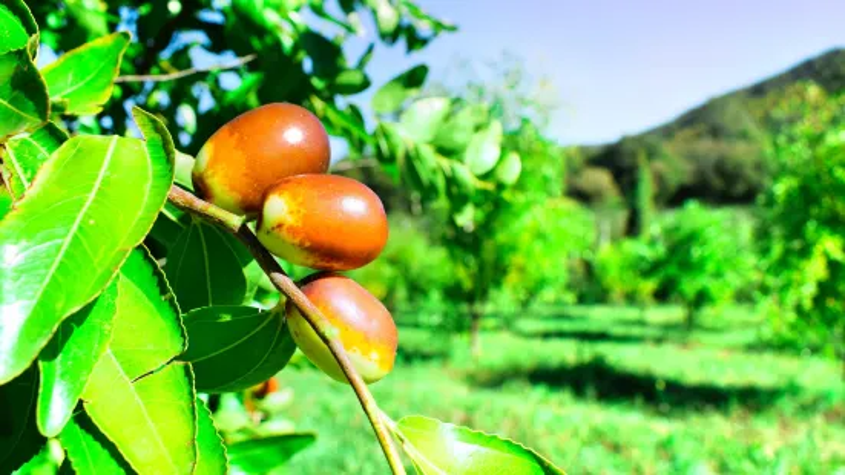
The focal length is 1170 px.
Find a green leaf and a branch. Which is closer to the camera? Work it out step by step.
Green leaf: at (72, 360), depth ≈ 23.0 cm
Branch: at (183, 72), depth ≈ 42.6 cm
Compare the depths: 23.0 < 42.6
Closer to the camera: green leaf
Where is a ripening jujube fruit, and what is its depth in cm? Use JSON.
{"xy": [259, 155], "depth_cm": 27.4}
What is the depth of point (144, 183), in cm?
23.6
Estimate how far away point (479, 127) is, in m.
0.50
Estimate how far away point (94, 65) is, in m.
0.27
